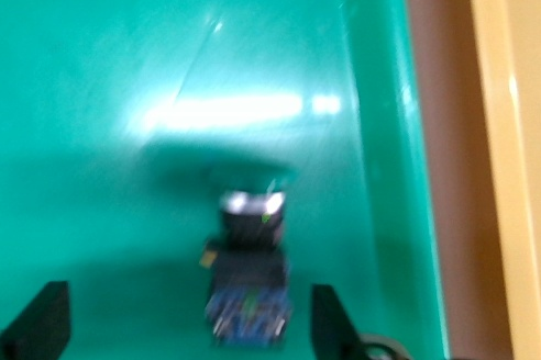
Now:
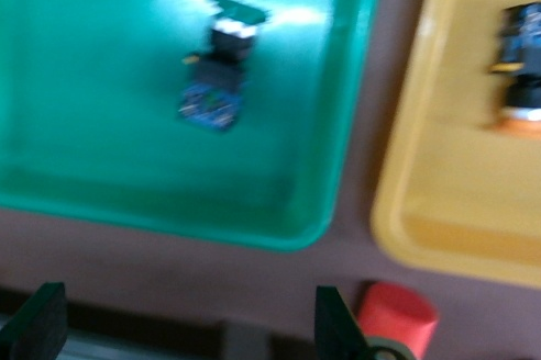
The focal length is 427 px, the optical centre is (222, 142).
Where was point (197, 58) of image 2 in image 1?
[215, 255]
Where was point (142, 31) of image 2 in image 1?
[130, 233]
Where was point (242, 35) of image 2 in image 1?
[269, 210]
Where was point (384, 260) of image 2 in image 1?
out of view
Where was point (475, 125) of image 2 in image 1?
out of view
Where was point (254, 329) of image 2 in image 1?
out of view
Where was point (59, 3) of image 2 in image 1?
[16, 229]
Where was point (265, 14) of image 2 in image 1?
[279, 169]
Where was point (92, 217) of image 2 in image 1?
out of view
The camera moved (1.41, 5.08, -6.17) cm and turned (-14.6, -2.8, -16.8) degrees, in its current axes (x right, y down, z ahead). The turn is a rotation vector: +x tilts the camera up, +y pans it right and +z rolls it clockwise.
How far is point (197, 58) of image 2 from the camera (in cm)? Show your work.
Match in image 1: (215, 255)
Lens distortion: small
Without the rotation = (215, 255) rotated by (14.6, 2.8, 16.8) degrees = (220, 142)
Shift in y = 142 - 58 = 84 px
Pixels from centre = 142 - 142 = 0 px
Depth = (focal length * move down - pixels from centre * move ahead) / shift = (427 * 5.08 - 0 * (-6.17)) / 84 = (2169.16 - 0) / 84 = 2169.16 / 84 = 25.8 cm
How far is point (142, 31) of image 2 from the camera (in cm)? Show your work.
Match in image 1: (130, 233)
Lens distortion: small
Without the rotation = (130, 233) rotated by (14.6, 2.8, 16.8) degrees = (146, 97)
Shift in y = 97 - 31 = 66 px
Pixels from centre = 97 - 142 = -45 px
Depth = (focal length * move down - pixels from centre * move ahead) / shift = (427 * 5.08 - (-45) * (-6.17)) / 66 = (2169.16 - 277.65) / 66 = 1891.51 / 66 = 28.7 cm
